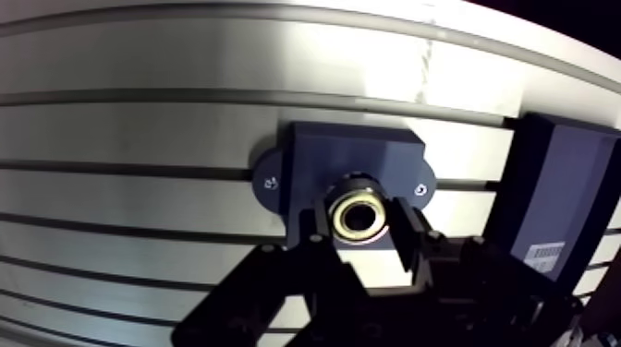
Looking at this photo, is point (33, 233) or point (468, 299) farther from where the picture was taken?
point (33, 233)
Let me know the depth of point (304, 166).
around 0.193 meters
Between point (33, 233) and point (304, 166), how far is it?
around 0.232 meters
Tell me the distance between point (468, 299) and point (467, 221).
around 0.176 meters
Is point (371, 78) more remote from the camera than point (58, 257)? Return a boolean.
false
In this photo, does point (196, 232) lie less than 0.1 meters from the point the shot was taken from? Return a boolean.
false
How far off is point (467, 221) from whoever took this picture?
around 0.249 meters
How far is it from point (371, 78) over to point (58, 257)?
around 0.277 meters
